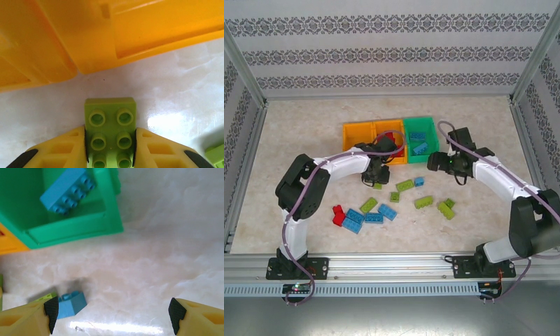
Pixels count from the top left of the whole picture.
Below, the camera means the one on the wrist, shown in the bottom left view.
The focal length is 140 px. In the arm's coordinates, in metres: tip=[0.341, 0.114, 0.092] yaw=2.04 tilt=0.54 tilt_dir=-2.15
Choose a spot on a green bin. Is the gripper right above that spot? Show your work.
Green bin: at (105, 227)
Spot straight below the gripper: (131, 282)
Offset right in the image ≈ -0.022 m
Offset up in the image ≈ 0.063 m
Image right, in the arm's axes = (cos(yaw), sin(yaw)) = (cos(2.04), sin(2.04)) = (-0.452, 0.892)
Image up, in the arm's axes = (-sin(yaw), cos(yaw)) = (-0.892, -0.452)
Move = offset right × image right + offset up × image up = -0.022 × (-0.452, 0.892) + 0.063 × (-0.892, -0.452) = (-0.046, -0.048) m
New position = tip + move = (0.341, 0.114) + (-0.046, -0.048) = (0.295, 0.066) m
Distance to move = √((-0.046)² + (-0.048)²) = 0.066 m
Lined up (within 0.02 m)? 0.066 ≥ 0.02, so no
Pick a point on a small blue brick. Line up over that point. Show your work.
Small blue brick: at (72, 303)
Spot straight below the gripper: (131, 282)
Offset right in the image ≈ -0.066 m
Offset up in the image ≈ -0.022 m
Image right, in the arm's axes = (cos(yaw), sin(yaw)) = (cos(2.04), sin(2.04)) = (-0.452, 0.892)
Image up, in the arm's axes = (-sin(yaw), cos(yaw)) = (-0.892, -0.452)
Move = offset right × image right + offset up × image up = -0.066 × (-0.452, 0.892) + (-0.022) × (-0.892, -0.452) = (0.049, -0.049) m
New position = tip + move = (0.341, 0.114) + (0.049, -0.049) = (0.390, 0.065) m
Distance to move = √(0.049² + (-0.049)²) = 0.069 m
Already lined up (within 0.02 m)? 0.069 ≥ 0.02, so no
